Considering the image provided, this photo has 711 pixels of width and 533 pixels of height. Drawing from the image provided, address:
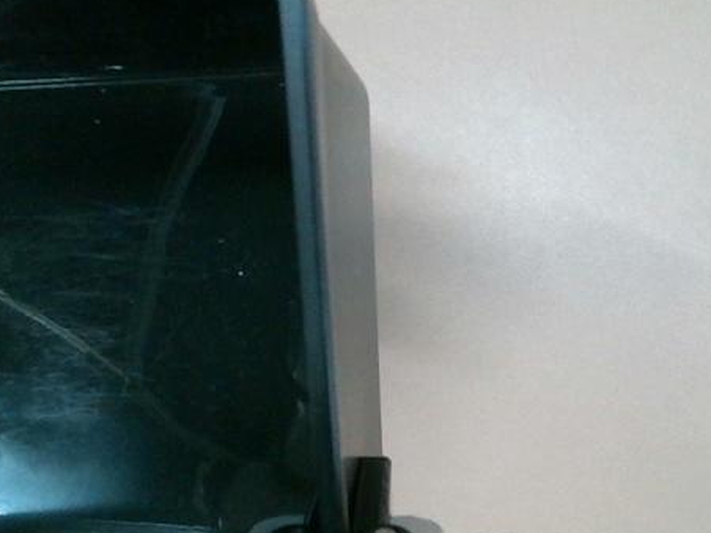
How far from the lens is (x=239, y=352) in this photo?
0.721 feet

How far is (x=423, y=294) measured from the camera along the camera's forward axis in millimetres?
335

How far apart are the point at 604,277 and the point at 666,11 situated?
5.54 inches

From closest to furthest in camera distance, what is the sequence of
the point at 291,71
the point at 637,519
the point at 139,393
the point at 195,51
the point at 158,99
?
the point at 291,71, the point at 195,51, the point at 158,99, the point at 139,393, the point at 637,519

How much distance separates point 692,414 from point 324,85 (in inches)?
12.86

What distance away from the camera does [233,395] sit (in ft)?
0.725

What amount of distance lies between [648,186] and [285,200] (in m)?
0.211

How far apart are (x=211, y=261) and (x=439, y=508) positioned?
0.739 feet

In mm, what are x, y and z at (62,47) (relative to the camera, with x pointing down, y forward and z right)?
(-59, 169, -79)

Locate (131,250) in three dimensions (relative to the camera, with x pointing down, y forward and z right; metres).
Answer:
(-0.005, 0.219, -0.078)

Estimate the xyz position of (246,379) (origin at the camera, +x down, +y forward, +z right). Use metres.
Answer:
(0.040, 0.220, -0.039)

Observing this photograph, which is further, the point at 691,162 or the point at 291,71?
the point at 691,162

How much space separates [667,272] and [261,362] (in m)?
0.231

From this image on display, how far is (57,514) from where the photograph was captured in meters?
0.231

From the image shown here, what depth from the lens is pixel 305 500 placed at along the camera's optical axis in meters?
0.223

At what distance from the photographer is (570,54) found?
306 mm

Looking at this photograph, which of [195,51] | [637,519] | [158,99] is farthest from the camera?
[637,519]

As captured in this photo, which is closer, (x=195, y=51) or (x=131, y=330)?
(x=195, y=51)

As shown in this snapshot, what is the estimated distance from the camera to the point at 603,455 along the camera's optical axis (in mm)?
344

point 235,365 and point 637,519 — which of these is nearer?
point 235,365

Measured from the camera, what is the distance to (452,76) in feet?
1.027

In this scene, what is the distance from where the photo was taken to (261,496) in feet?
0.736
